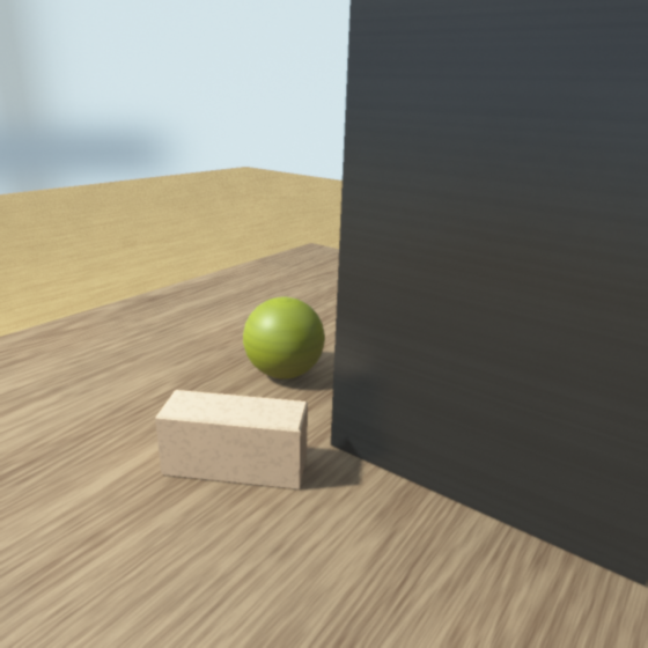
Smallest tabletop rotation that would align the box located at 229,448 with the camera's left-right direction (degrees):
7
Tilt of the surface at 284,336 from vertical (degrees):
27
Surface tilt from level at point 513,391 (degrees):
90
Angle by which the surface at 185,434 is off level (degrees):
90
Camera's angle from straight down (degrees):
67
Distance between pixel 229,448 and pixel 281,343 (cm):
7
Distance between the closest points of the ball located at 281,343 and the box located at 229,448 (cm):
5
